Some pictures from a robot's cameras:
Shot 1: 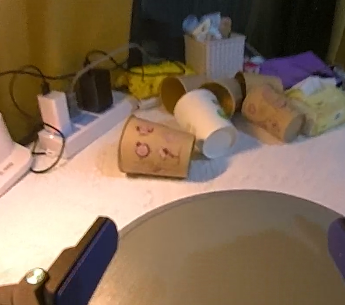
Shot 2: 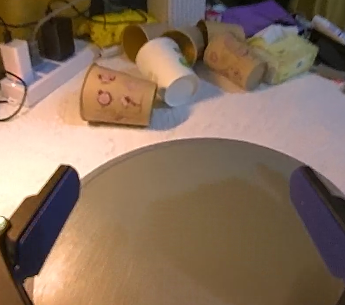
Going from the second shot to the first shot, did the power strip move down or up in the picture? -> Down
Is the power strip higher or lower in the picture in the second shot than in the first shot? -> Higher
